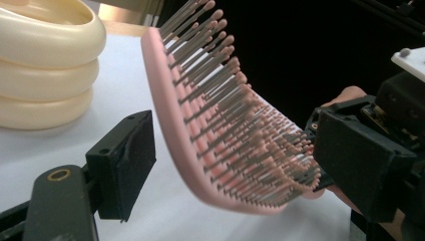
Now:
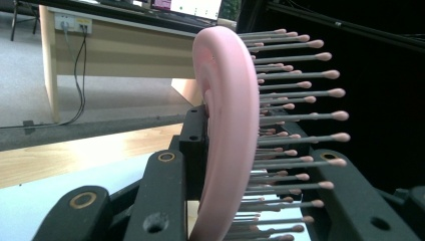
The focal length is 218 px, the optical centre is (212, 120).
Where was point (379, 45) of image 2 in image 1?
out of view
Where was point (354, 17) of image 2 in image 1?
out of view
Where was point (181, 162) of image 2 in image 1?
on the gripper
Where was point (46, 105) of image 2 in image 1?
out of view
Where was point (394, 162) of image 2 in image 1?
[309, 105]
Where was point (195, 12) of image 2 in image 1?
out of view
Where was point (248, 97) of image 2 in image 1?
moved
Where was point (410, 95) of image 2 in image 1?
[332, 42]
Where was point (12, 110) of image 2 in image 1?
out of view
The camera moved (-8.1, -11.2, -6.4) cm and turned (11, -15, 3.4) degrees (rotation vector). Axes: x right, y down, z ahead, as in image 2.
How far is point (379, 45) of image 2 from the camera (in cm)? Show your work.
In image 1: out of view, so can't triangulate
Depth by eye ≈ 102.3 cm
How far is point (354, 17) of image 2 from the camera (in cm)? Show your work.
In image 1: out of view, so can't triangulate
Depth by eye ≈ 106.3 cm
